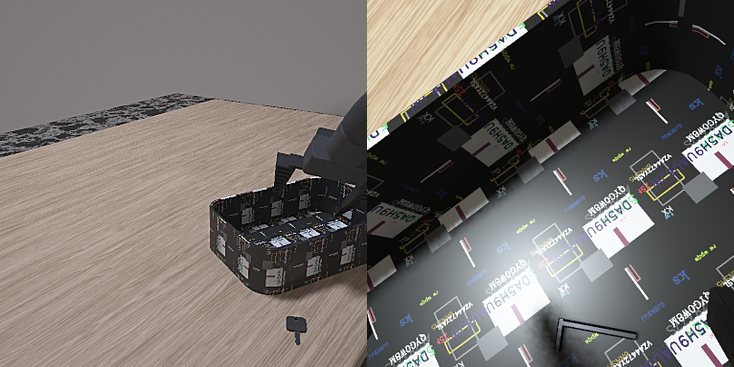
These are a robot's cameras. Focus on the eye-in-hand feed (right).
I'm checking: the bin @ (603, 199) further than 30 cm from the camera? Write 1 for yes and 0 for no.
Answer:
0
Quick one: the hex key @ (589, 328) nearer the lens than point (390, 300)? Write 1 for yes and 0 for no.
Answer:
1
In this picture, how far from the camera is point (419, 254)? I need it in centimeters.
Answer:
21 cm.
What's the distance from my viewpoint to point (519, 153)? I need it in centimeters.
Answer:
21 cm.
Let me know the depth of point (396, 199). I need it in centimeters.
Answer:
18 cm.
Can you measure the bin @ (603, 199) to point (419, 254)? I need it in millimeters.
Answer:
117 mm.
